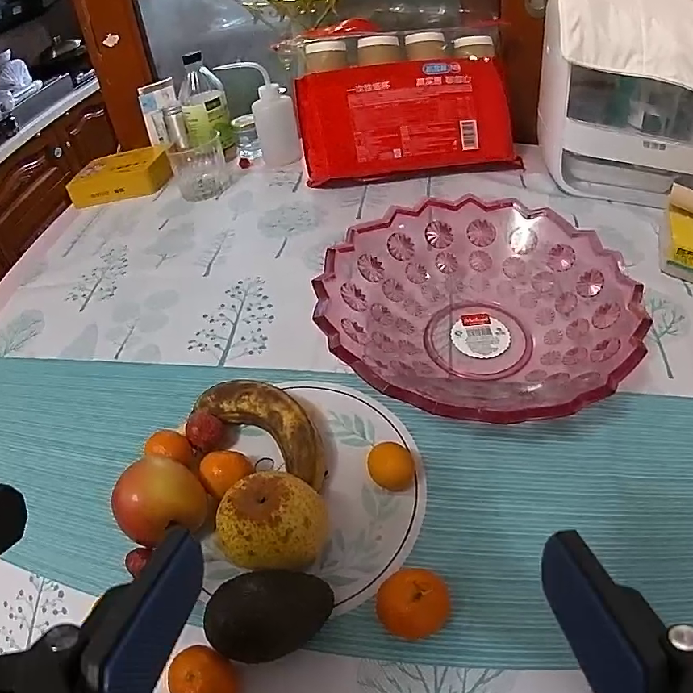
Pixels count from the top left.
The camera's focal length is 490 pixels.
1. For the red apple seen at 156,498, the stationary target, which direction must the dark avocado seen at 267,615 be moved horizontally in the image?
Left.
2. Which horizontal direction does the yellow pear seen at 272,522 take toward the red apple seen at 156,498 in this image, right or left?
Left.
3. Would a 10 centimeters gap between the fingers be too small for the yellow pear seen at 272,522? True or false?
False.
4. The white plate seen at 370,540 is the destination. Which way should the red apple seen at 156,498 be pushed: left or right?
Right.
